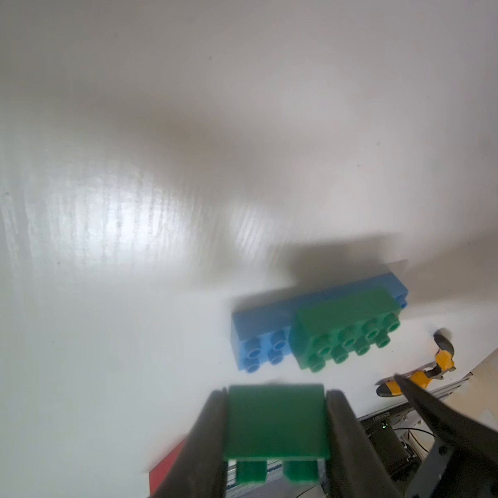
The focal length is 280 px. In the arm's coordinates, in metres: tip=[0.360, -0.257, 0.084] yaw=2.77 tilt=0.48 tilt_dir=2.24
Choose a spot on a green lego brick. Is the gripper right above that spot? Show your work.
Green lego brick: at (276, 425)
Going straight down, the gripper lands at: (278, 405)
Offset right in the image: about -0.005 m
Offset up in the image: about 0.013 m, ignoring height (the point only appears below the landing spot because of the viewpoint)
Image right, in the arm's axes = (cos(yaw), sin(yaw)) = (cos(2.77), sin(2.77)) = (-0.932, 0.363)
Image up, in the arm's axes = (-sin(yaw), cos(yaw)) = (-0.363, -0.932)
Move = offset right * image right + offset up * image up = -0.005 * (-0.932, 0.363) + 0.013 * (-0.363, -0.932) = (0.000, -0.014) m
Target = tip + move = (0.360, -0.257) + (0.000, -0.014) = (0.360, -0.271) m
Distance to move = sqrt(0.000^2 + (-0.014)^2) = 0.014 m
Lined up (within 0.02 m)? 0.014 < 0.02, so yes
